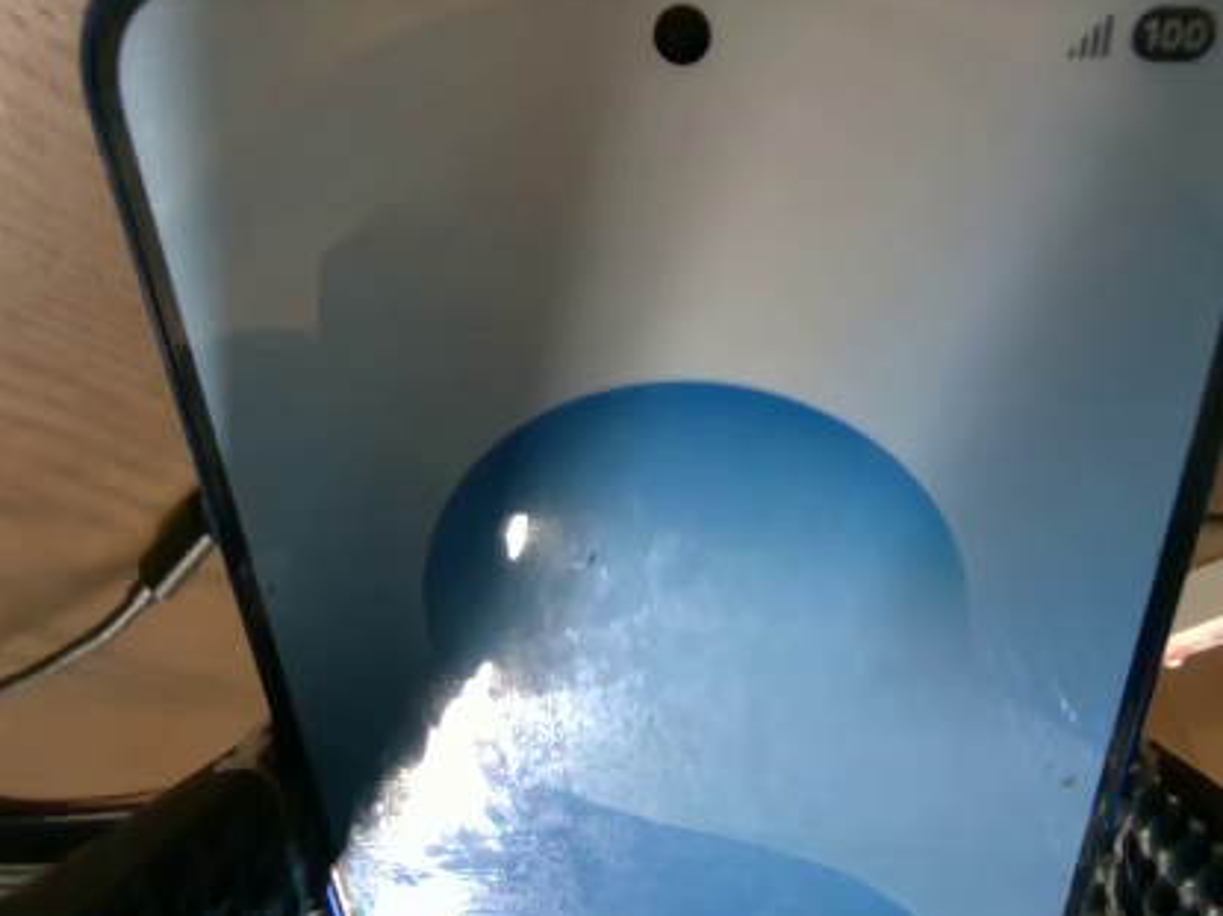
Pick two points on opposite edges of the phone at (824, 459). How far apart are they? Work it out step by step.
True size: about 8.0 cm
Endpoints: (198, 459), (1215, 459)
Apparent size = 1215 - 198 = 1017 px
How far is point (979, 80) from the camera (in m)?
0.062
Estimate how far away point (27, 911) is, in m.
0.061
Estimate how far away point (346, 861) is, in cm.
9.7
